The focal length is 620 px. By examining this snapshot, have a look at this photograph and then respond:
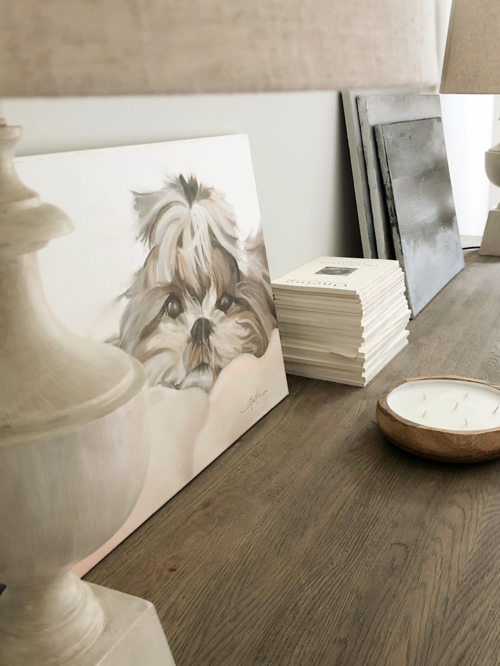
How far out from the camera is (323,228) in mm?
1382

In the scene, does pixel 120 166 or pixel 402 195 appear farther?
pixel 402 195

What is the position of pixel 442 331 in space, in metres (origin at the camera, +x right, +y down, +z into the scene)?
(0.41, 0.00, 1.30)

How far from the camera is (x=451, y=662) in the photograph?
1.86ft

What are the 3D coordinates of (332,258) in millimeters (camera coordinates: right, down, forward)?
(176, -160, 1318)

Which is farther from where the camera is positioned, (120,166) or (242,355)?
(242,355)

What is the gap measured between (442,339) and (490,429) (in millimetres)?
473

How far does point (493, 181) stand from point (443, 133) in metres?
0.28

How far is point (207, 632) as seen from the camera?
2.04ft

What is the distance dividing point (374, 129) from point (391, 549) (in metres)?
0.96

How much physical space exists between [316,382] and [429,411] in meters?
0.27

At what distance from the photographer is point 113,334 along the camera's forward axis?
0.73 m

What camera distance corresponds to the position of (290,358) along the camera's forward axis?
1.15 metres

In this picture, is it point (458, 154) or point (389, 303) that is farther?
point (458, 154)

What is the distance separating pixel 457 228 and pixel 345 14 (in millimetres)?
1620

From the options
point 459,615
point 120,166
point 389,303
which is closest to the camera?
point 459,615

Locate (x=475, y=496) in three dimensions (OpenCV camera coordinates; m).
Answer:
(0.28, 0.21, 0.78)

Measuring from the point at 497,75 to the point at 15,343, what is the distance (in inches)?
54.3

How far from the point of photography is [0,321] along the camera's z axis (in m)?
0.40

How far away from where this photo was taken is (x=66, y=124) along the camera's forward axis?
2.38 feet

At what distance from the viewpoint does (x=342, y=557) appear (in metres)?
0.70

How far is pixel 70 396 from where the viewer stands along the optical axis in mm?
395

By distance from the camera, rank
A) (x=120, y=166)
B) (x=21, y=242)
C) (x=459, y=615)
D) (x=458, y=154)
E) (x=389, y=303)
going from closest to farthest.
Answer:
1. (x=21, y=242)
2. (x=459, y=615)
3. (x=120, y=166)
4. (x=389, y=303)
5. (x=458, y=154)
